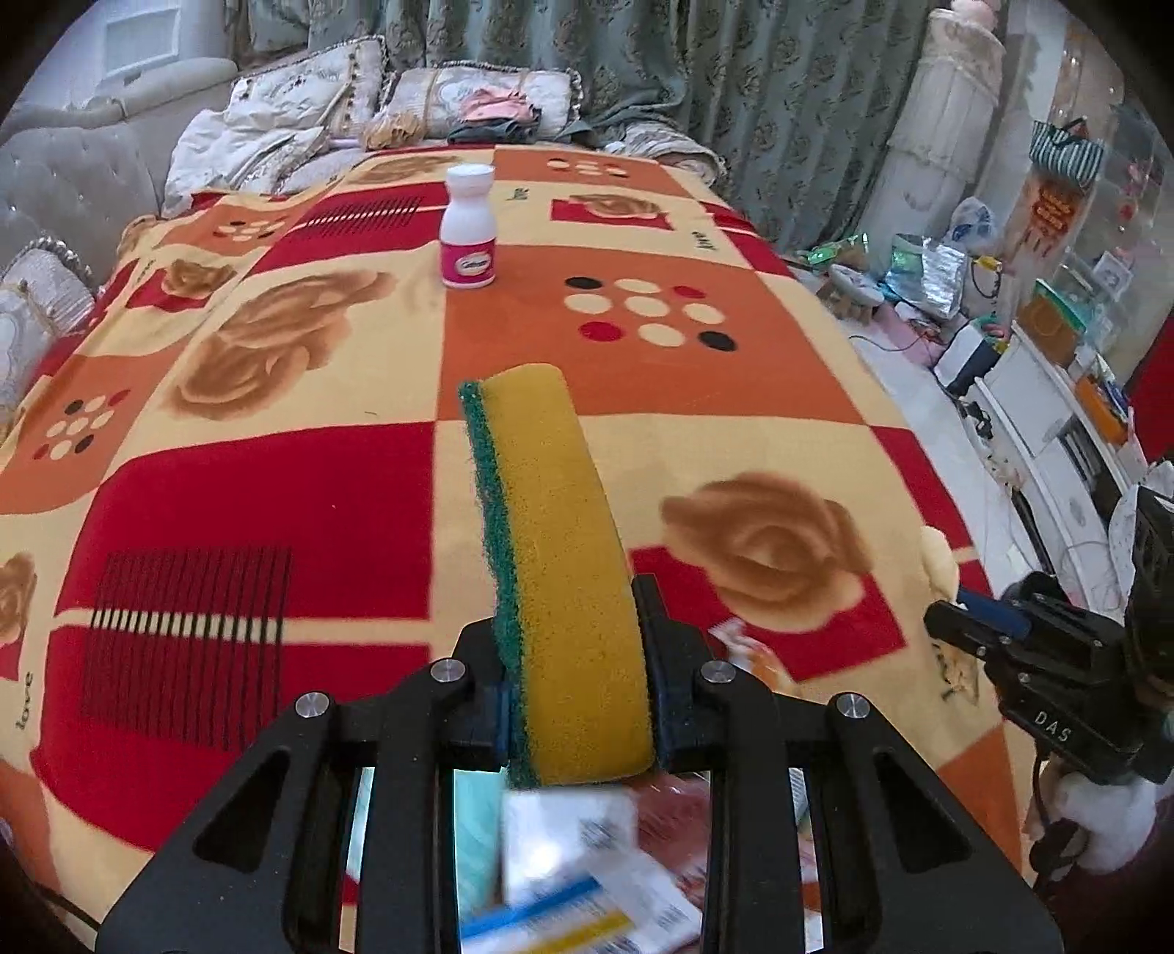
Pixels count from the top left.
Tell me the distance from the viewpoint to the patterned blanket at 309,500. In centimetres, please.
The patterned blanket at 309,500 sits about 21.6 centimetres away.
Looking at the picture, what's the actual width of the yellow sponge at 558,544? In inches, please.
Just about 1.0 inches.
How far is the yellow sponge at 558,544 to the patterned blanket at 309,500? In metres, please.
That's roughly 0.191 metres.
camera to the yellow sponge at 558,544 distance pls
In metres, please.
Approximately 0.090 metres.
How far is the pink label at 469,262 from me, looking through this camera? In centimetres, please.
About 33.9 centimetres.
